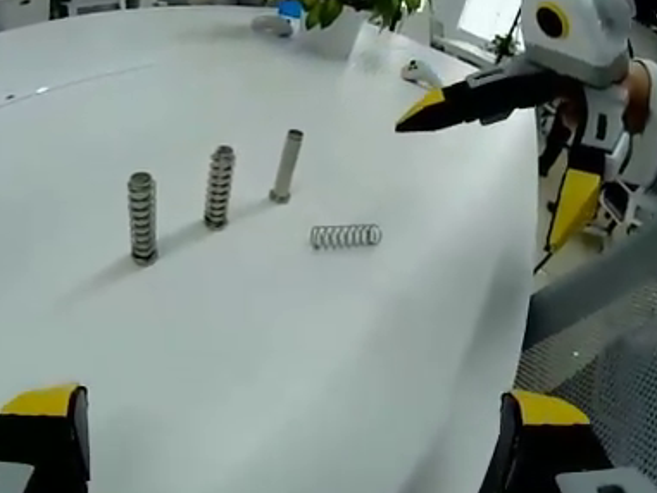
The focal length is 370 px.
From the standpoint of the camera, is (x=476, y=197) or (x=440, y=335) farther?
(x=476, y=197)

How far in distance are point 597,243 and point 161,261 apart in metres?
3.331

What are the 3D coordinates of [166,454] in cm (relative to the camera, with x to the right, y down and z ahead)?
(-6.9, 9.2, 12.9)

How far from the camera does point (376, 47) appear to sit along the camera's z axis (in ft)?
3.591

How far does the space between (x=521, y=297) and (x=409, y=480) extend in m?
0.194

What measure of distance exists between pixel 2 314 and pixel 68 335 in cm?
4.7

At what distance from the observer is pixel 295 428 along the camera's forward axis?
6.22 inches

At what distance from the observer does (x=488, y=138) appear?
609 millimetres

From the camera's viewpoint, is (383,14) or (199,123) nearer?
(199,123)

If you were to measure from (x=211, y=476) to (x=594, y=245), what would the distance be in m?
3.262

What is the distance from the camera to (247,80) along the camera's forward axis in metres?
0.490

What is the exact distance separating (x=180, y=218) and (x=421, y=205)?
22.0cm

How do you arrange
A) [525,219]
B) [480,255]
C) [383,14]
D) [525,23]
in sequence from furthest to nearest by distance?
1. [383,14]
2. [525,219]
3. [480,255]
4. [525,23]

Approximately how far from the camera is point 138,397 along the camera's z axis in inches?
5.65

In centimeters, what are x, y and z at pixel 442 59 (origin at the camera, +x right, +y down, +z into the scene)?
(51.1, -80.8, 139.1)

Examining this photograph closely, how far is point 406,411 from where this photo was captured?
18.0cm

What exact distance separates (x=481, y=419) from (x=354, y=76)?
2.129ft

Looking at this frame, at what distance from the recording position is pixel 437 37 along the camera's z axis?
312.3cm

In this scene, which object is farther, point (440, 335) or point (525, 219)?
point (525, 219)

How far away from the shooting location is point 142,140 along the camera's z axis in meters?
0.299

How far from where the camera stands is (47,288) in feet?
0.536

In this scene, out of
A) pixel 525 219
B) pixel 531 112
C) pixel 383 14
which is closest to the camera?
pixel 525 219

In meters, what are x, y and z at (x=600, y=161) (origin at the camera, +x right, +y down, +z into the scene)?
(0.160, -0.047, 0.165)
